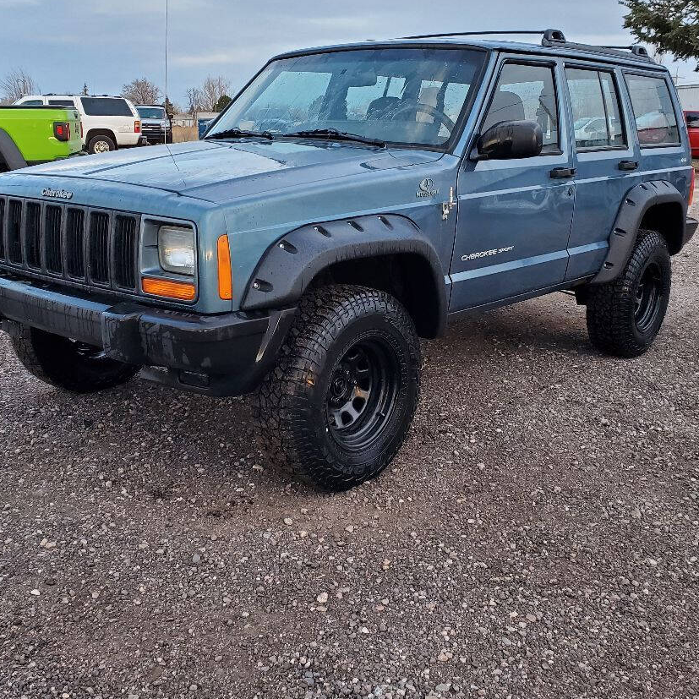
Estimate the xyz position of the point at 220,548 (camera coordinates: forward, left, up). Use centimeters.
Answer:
(304, 50, -76)

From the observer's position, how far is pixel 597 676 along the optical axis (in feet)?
8.04

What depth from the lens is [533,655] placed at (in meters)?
2.53

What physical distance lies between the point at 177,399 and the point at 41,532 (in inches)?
54.2

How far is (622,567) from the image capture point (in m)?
3.03

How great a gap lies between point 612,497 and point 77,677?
7.65ft

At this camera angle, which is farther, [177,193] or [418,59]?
[418,59]

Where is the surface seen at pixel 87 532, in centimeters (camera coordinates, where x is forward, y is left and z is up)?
(312, 103, -72)

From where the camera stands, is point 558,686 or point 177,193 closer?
point 558,686

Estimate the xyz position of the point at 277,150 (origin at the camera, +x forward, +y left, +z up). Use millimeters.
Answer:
(3695, 338, 939)

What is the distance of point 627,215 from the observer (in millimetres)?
4962

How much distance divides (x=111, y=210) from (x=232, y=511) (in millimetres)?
1317

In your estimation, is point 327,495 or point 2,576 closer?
point 2,576

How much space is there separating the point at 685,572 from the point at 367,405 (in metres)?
1.44

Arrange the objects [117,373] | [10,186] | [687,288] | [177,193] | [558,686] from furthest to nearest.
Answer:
[687,288]
[117,373]
[10,186]
[177,193]
[558,686]

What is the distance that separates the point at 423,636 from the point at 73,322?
1748 millimetres

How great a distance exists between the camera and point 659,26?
23775 mm

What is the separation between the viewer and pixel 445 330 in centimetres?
384

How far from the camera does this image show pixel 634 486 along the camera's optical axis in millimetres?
3664

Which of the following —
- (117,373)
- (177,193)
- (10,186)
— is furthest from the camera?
(117,373)

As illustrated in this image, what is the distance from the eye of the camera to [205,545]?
3.06m

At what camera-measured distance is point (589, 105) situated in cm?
469

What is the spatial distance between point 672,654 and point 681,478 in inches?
53.1
